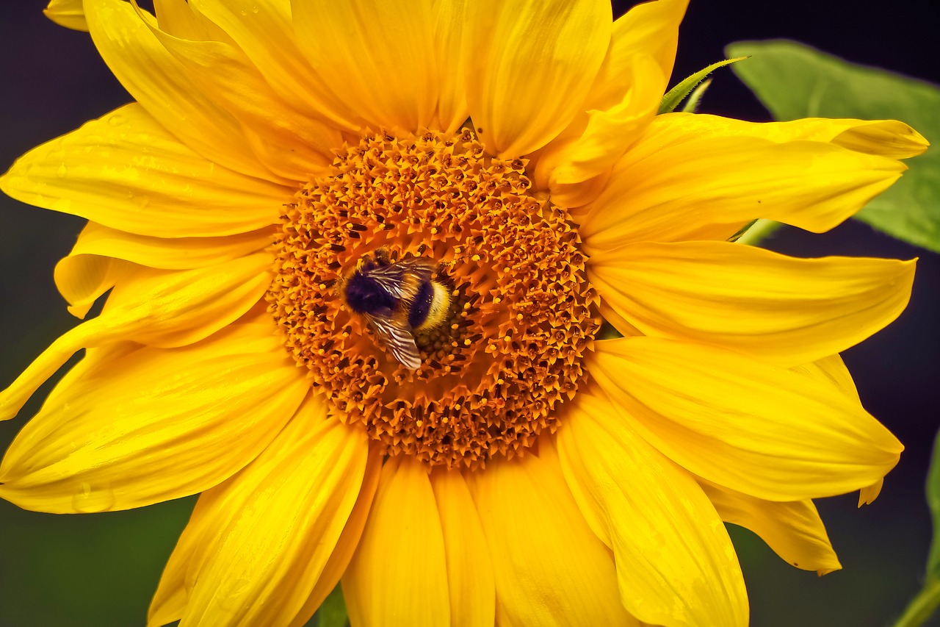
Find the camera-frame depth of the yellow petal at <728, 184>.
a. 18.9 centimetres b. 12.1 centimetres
a.

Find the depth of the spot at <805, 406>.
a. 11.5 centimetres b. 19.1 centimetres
b.

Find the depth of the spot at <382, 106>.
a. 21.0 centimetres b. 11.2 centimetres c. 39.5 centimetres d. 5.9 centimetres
a.

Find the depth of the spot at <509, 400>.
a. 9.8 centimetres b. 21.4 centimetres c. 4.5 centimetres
b.

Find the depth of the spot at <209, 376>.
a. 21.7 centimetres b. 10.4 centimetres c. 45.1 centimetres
a.

